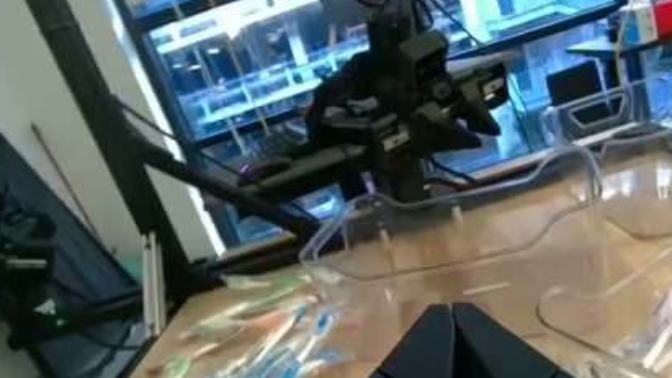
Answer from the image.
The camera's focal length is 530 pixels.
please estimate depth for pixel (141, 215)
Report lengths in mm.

~766 mm

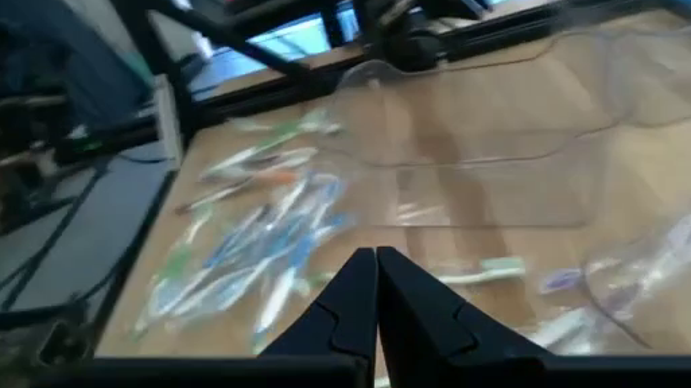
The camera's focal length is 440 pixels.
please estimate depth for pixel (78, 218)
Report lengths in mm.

~2248 mm

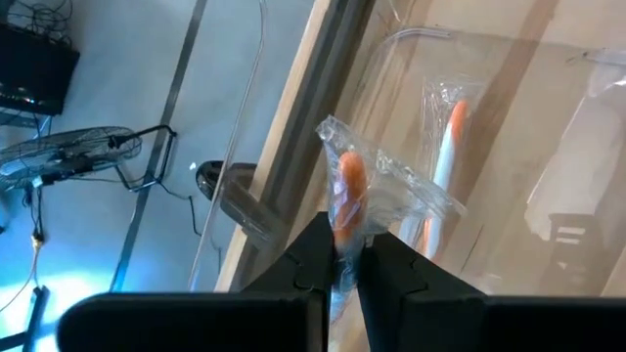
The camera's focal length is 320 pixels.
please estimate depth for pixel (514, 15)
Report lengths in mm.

~166 mm

